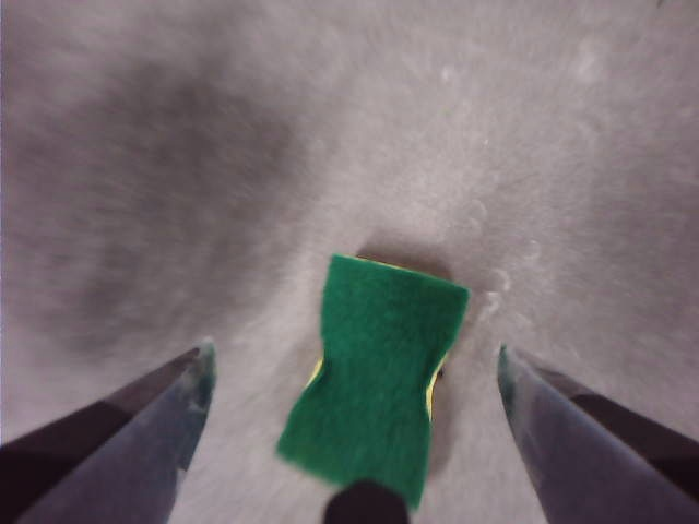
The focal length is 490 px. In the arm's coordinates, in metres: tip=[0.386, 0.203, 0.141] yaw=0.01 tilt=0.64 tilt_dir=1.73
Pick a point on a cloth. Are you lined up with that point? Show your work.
Cloth: pixel (377, 377)
Where the gripper would land if it went straight down: (379, 371)
Offset right in the image ≈ -0.001 m
Offset up in the image ≈ -0.003 m
Image right, in the arm's axes = (cos(yaw), sin(yaw)) = (cos(0.01), sin(0.01)) = (1.000, 0.010)
Image up, in the arm's axes = (-sin(yaw), cos(yaw)) = (-0.010, 1.000)
Move = offset right × image right + offset up × image up = -0.001 × (1.000, 0.010) + (-0.003) × (-0.010, 1.000) = (-0.001, -0.003) m
Target = tip + move = (0.386, 0.203) + (-0.001, -0.003) = (0.385, 0.200) m
Distance to move = √((-0.001)² + (-0.003)²) = 0.003 m
Lined up (within 0.02 m)? 0.003 < 0.02, so yes
